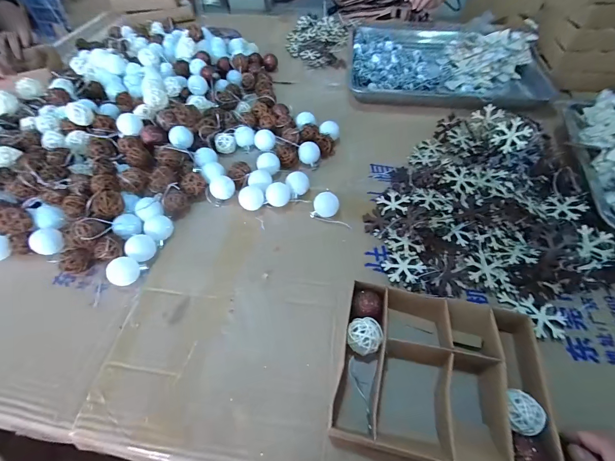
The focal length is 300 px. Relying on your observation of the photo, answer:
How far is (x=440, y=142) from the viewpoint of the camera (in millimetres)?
583

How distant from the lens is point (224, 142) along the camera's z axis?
0.56 m

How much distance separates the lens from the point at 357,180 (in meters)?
0.54

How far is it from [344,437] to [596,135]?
1.952 ft

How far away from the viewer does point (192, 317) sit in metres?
0.39

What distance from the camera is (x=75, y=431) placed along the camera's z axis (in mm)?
315

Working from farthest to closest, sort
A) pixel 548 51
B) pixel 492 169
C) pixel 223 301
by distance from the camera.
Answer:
pixel 548 51, pixel 492 169, pixel 223 301

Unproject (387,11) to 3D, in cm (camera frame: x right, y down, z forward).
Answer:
(26.9, -73.4, 101.2)

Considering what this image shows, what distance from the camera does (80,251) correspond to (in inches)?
16.58

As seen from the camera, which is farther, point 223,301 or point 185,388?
point 223,301

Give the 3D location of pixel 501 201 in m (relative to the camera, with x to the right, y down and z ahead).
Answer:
(0.293, -0.043, 0.456)

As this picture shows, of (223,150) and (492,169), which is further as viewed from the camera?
(223,150)

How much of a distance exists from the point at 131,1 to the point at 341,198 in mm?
901

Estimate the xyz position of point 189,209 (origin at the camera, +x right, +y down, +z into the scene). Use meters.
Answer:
(-0.194, -0.034, 0.494)

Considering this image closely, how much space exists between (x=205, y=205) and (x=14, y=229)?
0.26m

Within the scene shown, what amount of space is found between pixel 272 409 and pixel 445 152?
20.34 inches

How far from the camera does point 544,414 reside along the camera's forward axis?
0.29 metres

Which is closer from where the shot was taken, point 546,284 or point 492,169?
point 546,284

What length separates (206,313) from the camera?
0.39 metres

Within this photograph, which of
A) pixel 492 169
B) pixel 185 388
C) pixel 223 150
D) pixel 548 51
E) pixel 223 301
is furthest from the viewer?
pixel 548 51

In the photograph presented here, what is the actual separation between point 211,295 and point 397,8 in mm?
1103

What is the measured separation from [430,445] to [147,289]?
0.38m

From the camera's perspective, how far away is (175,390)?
13.16 inches
